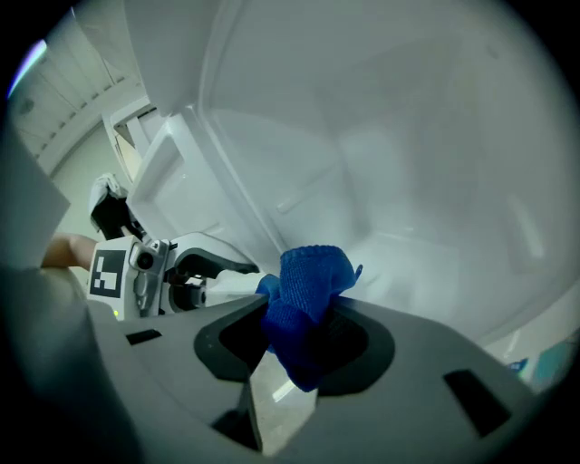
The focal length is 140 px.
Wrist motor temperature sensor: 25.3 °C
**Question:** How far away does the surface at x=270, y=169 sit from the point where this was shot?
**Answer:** 6.2 inches

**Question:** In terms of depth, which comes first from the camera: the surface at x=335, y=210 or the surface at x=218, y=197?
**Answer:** the surface at x=218, y=197

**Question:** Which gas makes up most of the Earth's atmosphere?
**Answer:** Nitrogen makes up most of the Earth's atmosphere.

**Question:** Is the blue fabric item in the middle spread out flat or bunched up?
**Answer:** It is bunched up.

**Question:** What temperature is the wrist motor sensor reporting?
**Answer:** The wrist motor sensor is reporting 25.3 °C.

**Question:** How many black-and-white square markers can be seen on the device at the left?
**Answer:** One marker

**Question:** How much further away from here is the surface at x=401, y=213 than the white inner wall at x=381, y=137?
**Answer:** 1.5 inches

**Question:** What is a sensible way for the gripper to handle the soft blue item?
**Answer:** Hold it firmly by a thick fold and move it slowly so that it doesn't slip out or snag.

